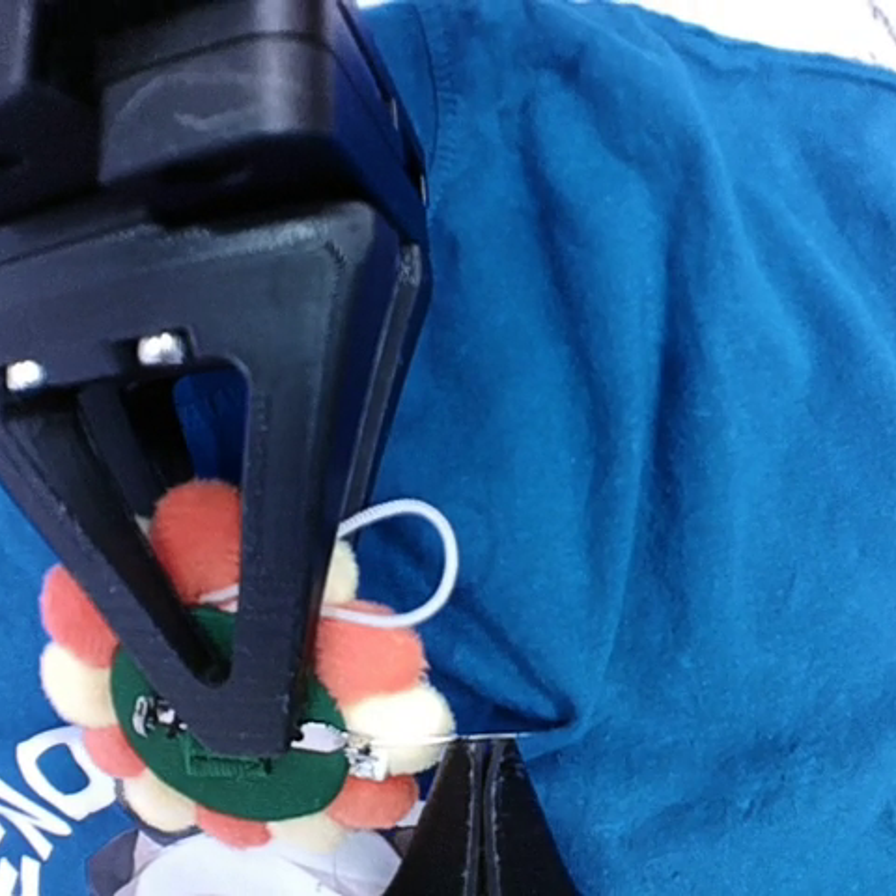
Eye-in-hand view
Pulling a blind down over this picture from the top, which disappears first: the clothing at [740, 424] or the plush toy at [370, 691]?
the clothing
Which direction, right or left in the image, do you nudge the clothing at [740, 424] to move it nearer the plush toy at [370, 691]?
left
Would lifting the clothing at [740, 424] straight up in the picture leave it on the left side of the image?
no
